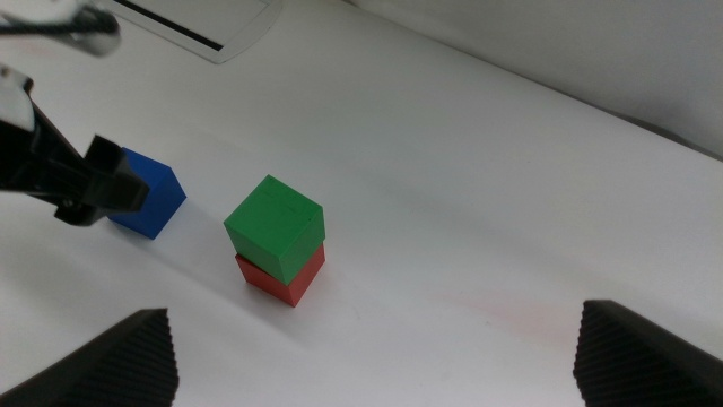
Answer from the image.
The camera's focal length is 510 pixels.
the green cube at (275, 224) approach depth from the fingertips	23.5 cm.
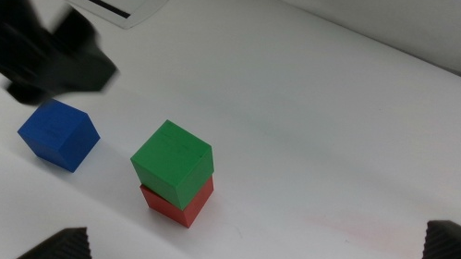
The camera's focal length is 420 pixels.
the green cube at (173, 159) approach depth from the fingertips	23.5 cm.
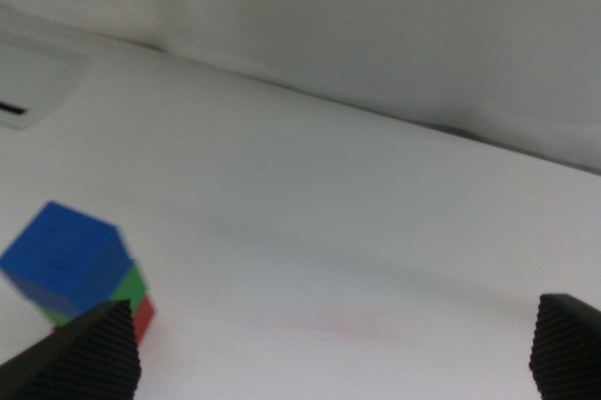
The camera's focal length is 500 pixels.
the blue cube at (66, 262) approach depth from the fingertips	17.7 cm.
